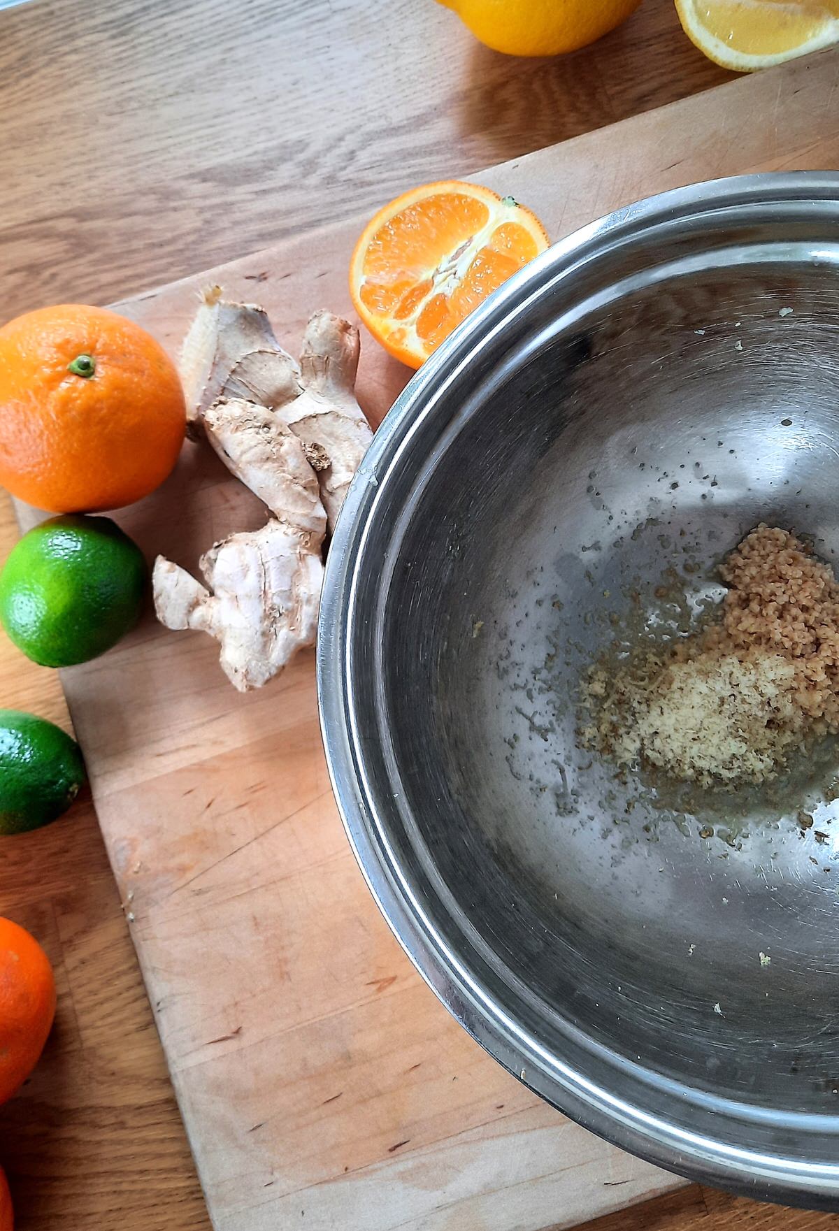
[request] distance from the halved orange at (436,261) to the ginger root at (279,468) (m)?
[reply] 0.09 m.
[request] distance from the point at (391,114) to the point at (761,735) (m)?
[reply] 0.27 m.
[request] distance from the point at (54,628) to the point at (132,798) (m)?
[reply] 0.07 m.
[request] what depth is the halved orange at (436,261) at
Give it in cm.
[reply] 46 cm.
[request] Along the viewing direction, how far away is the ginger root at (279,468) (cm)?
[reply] 44 cm.
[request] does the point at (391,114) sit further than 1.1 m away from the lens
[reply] No.
